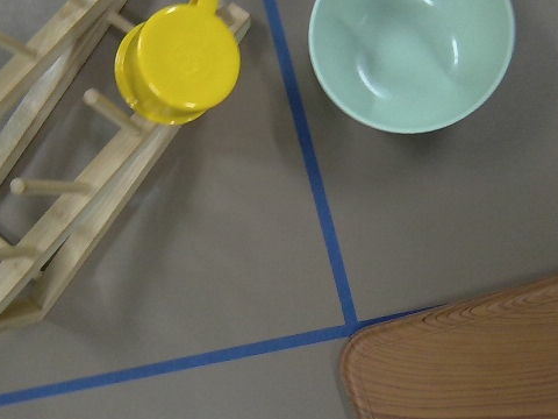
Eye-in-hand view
1. Range to the spot at column 495, row 402?
(a) 60.5 cm
(b) 40.2 cm
(b) 40.2 cm
2. What's the distance from my viewpoint to the spot at column 476, row 362?
(a) 8.6 cm
(b) 40.4 cm
(c) 4.0 cm
(d) 18.7 cm
(b) 40.4 cm
3. how far between the spot at column 476, row 362 and the spot at column 322, row 283
(a) 12.8 cm
(b) 27.2 cm
(a) 12.8 cm
4. Checking: how far is the spot at column 371, row 154 from my camera right now?
(a) 43.0 cm
(b) 9.9 cm
(c) 20.6 cm
(a) 43.0 cm
5. Tell me how far into the scene the spot at column 480, row 260 sits, measured from the camera.
(a) 58.4 cm
(b) 29.6 cm
(c) 81.9 cm
(d) 41.6 cm
(d) 41.6 cm
